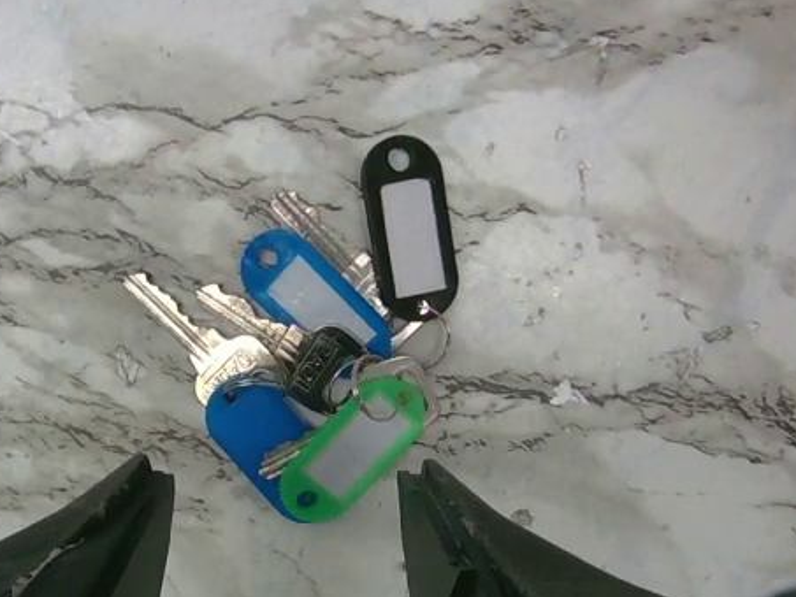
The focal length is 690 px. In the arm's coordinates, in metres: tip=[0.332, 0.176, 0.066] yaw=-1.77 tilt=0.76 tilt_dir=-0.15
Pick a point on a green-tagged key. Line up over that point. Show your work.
Green-tagged key: pixel (355, 448)
Going straight down, the gripper lands at: (304, 443)
Offset right in the picture: about 0.015 m
Offset up in the picture: about -0.002 m
Picture right, in the arm's axes = (cos(yaw), sin(yaw)) = (cos(-1.77), sin(-1.77)) = (-0.198, -0.980)
Picture up, in the arm's axes = (-sin(yaw), cos(yaw)) = (0.980, -0.198)
Move = offset right * picture right + offset up * picture up = 0.015 * (-0.198, -0.980) + (-0.002) * (0.980, -0.198) = (-0.005, -0.014) m
Target = tip + move = (0.332, 0.176) + (-0.005, -0.014) = (0.327, 0.162) m
Distance to move = sqrt((-0.005)^2 + (-0.014)^2) = 0.015 m
Lined up before moving (within 0.02 m)? 0.015 < 0.02, so yes
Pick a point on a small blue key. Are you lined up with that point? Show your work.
Small blue key: pixel (294, 281)
Going straight down, the gripper lands at: (304, 443)
Offset right in the picture: about -0.002 m
Offset up in the picture: about 0.044 m
Picture right, in the arm's axes = (cos(yaw), sin(yaw)) = (cos(-1.77), sin(-1.77)) = (-0.198, -0.980)
Picture up, in the arm's axes = (-sin(yaw), cos(yaw)) = (0.980, -0.198)
Move = offset right * picture right + offset up * picture up = -0.002 * (-0.198, -0.980) + 0.044 * (0.980, -0.198) = (0.044, -0.007) m
Target = tip + move = (0.332, 0.176) + (0.044, -0.007) = (0.376, 0.169) m
Distance to move = sqrt(0.044^2 + (-0.007)^2) = 0.045 m
Lined up (within 0.02 m)? 0.045 >= 0.02, so no
